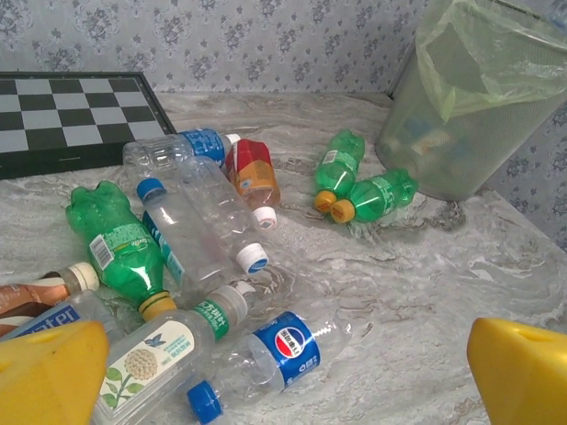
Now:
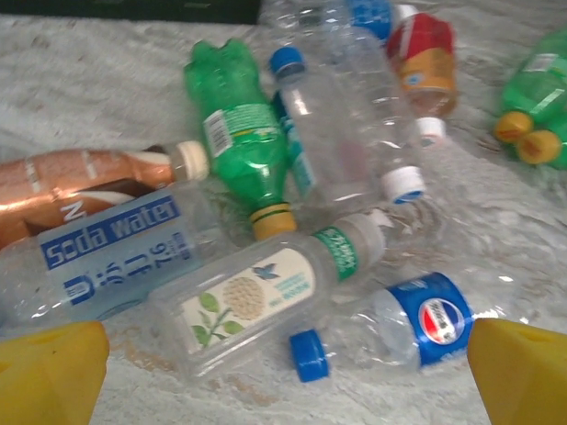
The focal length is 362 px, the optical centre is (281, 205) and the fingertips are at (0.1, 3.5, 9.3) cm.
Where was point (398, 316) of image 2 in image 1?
[260, 348]
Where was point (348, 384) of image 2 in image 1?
[244, 419]
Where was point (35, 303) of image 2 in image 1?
out of view
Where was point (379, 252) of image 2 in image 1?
[245, 311]
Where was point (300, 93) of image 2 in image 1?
[164, 209]
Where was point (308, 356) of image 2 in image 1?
[203, 401]
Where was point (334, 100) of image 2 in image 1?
[190, 209]
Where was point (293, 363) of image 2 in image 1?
[194, 414]
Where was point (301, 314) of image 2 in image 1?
[189, 365]
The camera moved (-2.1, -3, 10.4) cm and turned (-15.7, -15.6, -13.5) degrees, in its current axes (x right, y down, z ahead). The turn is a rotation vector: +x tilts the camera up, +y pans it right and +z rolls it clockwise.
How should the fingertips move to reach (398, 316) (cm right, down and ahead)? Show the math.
In image 1: (260, 348)
Lens distortion: small
With the camera's turn undone = (260, 348) rotated by (15.7, 15.6, 13.5) degrees = (338, 246)
Disparity in y = 246 - 316 = -70 px
Pixels from centre = 246 - 205 = 41 px
Depth = (focal length * move down - pixels from centre * move ahead) / disparity = (362 * (-3) - 41 * 10.4) / (-70) = (-1086 - 426.4) / (-70) = -1512.4 / (-70) = 21.6 cm
Right of the camera = (x - centre x) * depth / focal length = (398 - 281) * 21.6 / 362 = 7.0 cm
Down from the camera = (y - centre y) * depth / focal length = (316 - 205) * 21.6 / 362 = 6.6 cm
Offset = (right, down, depth) - fingertips = (7.0, 6.6, 21.6) - (0.1, 3.5, 9.3) = (6.9, 3.1, 12.3) cm
If I closed now, would that point be between the fingertips? no
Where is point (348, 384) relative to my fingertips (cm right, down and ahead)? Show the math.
In image 1: (244, 419)
Lens distortion: small
With the camera's turn undone = (244, 419) rotated by (15.7, 15.6, 13.5) degrees = (309, 299)
Disparity in y = 299 - 384 = -85 px
Pixels from centre = 299 - 205 = 94 px
Depth = (focal length * move down - pixels from centre * move ahead) / disparity = (362 * (-3) - 94 * 10.4) / (-85) = (-1086 - 977.6) / (-85) = -2063.6 / (-85) = 24.3 cm
Right of the camera ~ 4.6 cm
Down from the camera ~ 12.2 cm
Offset = (right, down, depth) - fingertips = (4.6, 12.2, 24.3) - (0.1, 3.5, 9.3) = (4.5, 8.7, 15.0) cm
If I closed now, would that point be between the fingertips? no
